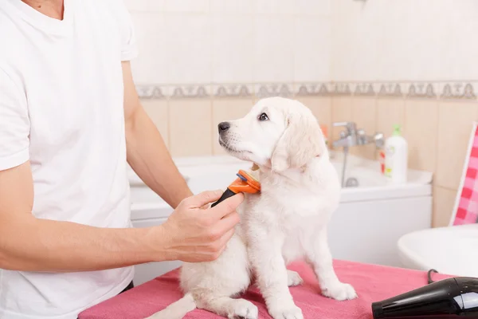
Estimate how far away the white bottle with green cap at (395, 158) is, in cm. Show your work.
Edge pixels: (395, 125), (395, 183)
Physical span ~ 24.2 cm
Span in the image = 183 - 125 = 58 px
Focal length ~ 520 px
Depth = focal length * physical span / span in the image = 520 * 24.2 / 58 = 217.0 cm
